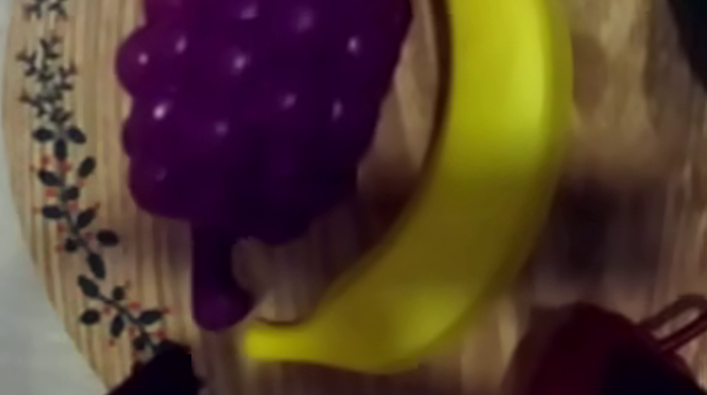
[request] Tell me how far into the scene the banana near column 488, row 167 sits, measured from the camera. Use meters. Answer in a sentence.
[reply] The distance between the camera and the banana near column 488, row 167 comes out to 0.170 metres.
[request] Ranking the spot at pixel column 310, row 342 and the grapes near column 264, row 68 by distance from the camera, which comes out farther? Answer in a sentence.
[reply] Ranking the spot at pixel column 310, row 342 and the grapes near column 264, row 68 by depth, the farther comes out as the spot at pixel column 310, row 342.
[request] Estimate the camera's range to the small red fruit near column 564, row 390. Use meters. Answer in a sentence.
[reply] In camera coordinates, the small red fruit near column 564, row 390 has a depth of 0.169 metres.
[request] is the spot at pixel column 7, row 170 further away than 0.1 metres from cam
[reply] Yes
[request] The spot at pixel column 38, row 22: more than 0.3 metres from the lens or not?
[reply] No
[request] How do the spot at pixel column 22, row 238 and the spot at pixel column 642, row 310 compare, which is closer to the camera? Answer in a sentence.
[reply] Between the spot at pixel column 22, row 238 and the spot at pixel column 642, row 310, the one that comes first in depth is the spot at pixel column 642, row 310.
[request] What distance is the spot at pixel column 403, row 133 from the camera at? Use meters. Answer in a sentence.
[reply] The camera sees the spot at pixel column 403, row 133 at a depth of 0.203 metres.
